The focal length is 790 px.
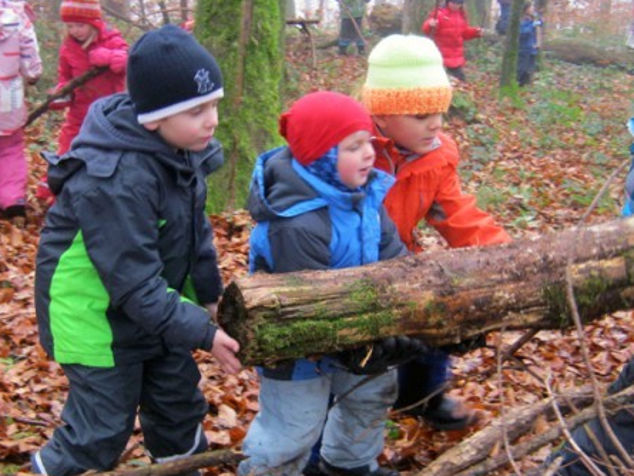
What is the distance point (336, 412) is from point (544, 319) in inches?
42.6

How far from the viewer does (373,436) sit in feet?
11.6

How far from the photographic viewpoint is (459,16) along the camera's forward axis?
14.0 metres

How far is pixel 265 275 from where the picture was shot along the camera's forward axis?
2888 millimetres

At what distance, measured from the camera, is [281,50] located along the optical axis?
737 centimetres

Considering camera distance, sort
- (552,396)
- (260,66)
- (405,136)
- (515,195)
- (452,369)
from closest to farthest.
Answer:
(552,396) → (405,136) → (452,369) → (260,66) → (515,195)

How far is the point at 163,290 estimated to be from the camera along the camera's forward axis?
2.91 m

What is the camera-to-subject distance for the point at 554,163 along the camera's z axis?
1050 cm

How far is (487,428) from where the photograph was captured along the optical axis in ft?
10.3

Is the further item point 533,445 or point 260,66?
point 260,66

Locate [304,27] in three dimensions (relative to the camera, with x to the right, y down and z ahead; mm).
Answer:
(-236, -3924, 14768)

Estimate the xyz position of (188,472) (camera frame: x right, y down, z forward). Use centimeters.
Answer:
(-53, 98, 336)

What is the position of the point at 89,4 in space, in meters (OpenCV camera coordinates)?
(-2.01, -2.06, 7.12)

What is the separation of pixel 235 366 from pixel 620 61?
1727cm

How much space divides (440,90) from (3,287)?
3.78m

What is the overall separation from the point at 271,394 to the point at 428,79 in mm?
1523

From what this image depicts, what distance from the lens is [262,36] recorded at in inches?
274

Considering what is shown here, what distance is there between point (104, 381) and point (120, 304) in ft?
1.17

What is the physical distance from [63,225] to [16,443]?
1483 mm

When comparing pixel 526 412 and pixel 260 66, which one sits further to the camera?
pixel 260 66

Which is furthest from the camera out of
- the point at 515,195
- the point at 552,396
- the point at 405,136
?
the point at 515,195

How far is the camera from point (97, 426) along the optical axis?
3094 millimetres
